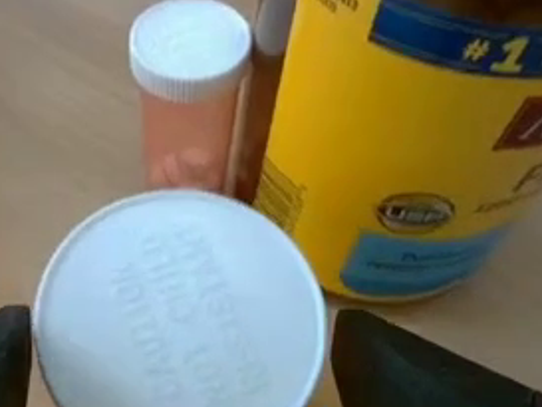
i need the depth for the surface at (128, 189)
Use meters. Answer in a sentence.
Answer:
The surface at (128, 189) lies at roughly 0.208 m from the camera.
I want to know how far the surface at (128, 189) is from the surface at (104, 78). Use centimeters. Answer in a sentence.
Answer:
The distance of the surface at (128, 189) from the surface at (104, 78) is about 5.1 cm.
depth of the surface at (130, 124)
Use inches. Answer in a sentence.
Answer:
Seen from the camera, the surface at (130, 124) lies at a depth of 8.8 in.
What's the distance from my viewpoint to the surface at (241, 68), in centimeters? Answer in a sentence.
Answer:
From the viewpoint of this photo, the surface at (241, 68) is 15.8 cm away.
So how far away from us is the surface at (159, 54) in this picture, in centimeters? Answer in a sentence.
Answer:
From the lens, the surface at (159, 54) is about 15.4 cm away.
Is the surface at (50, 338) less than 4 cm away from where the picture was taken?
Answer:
no
